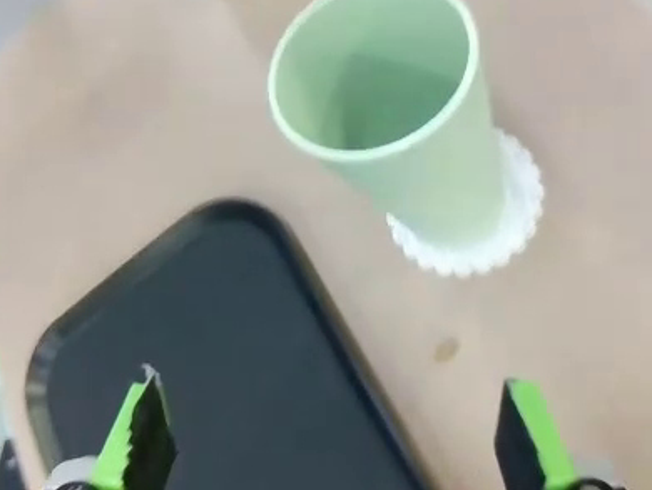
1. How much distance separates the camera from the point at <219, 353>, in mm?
392 mm.
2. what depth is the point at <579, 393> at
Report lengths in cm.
29.9 cm.
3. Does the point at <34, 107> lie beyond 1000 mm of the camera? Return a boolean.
False
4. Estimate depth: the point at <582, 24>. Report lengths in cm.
35.7 cm.
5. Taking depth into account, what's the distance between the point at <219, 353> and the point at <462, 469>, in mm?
172 mm.
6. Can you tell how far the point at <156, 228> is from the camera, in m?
0.453 m.
